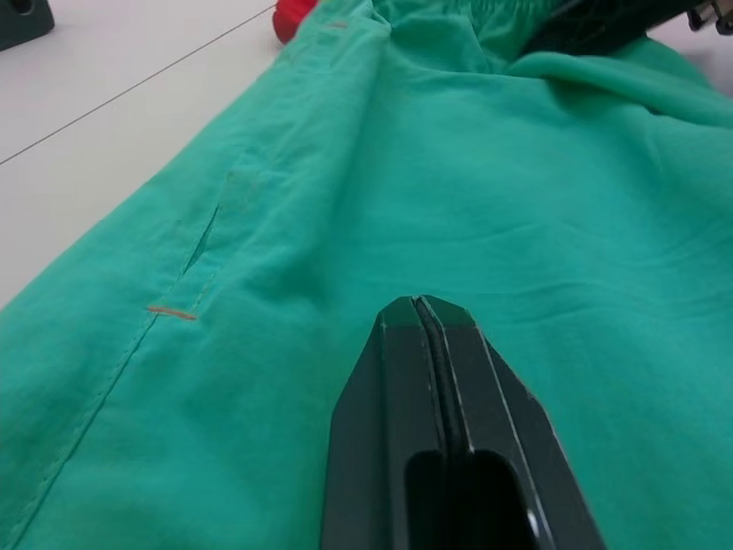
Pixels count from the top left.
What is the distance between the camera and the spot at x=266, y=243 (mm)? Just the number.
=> 98
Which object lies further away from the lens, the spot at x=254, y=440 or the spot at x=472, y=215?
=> spot at x=472, y=215
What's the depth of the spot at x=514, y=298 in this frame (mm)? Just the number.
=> 102
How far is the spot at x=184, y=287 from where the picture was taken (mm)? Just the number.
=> 91
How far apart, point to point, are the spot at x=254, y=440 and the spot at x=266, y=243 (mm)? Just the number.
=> 42
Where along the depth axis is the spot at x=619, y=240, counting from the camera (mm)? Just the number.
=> 117
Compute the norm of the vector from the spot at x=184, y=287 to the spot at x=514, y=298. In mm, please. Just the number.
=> 71
